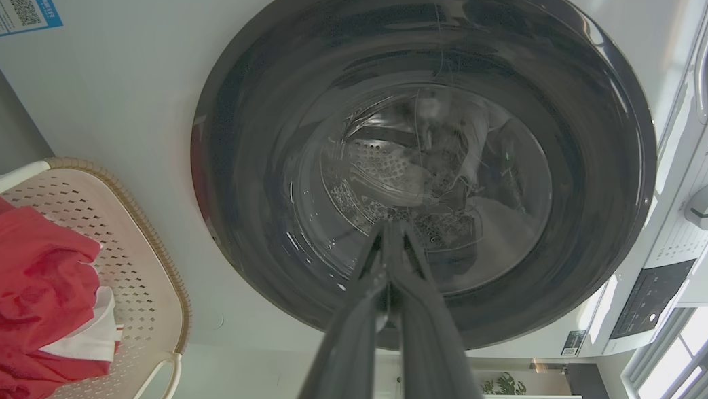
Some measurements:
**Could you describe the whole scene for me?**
A white front-loading washing machine with a large dark round door fills most of the view, with a gripper reaching in front of it. On the left is a perforated light-coloured basket holding red and white fabric. A window and a bit of greenery show near the lower right corner.

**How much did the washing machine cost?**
Can't tell from the photo.

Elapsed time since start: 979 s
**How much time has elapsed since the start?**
979 s

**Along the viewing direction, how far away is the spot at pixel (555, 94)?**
Close to 275 mm.

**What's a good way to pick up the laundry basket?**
Lift it by its handles.

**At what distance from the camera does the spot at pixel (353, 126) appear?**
It's 377 mm away.

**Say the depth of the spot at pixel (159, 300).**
I'd estimate 470 mm.

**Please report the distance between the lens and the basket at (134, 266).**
449 mm from the camera.

